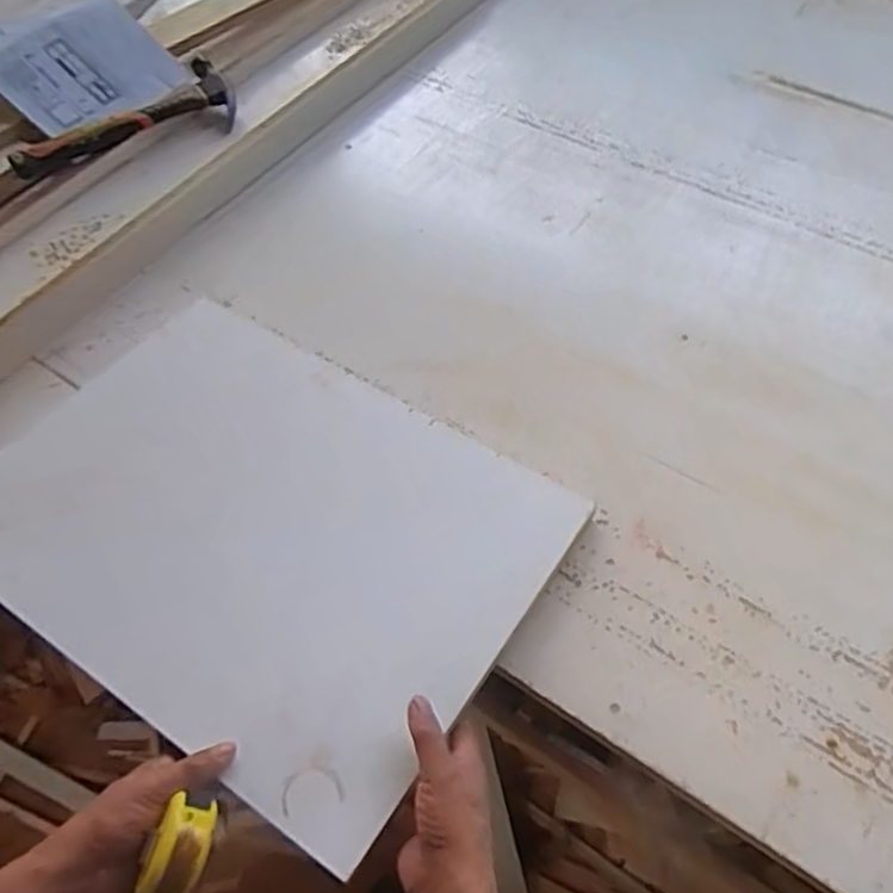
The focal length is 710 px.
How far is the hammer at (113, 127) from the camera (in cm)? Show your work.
Opposite edges: (6, 157), (231, 89)
Real span across the line of sight ≈ 29.5 cm
Span in the image = √((231 − 6)² + (157 − 89)²) = 235 px
Distance = focal length × real span / span in the image = 710 × 29.5 / 235 = 89.1 cm
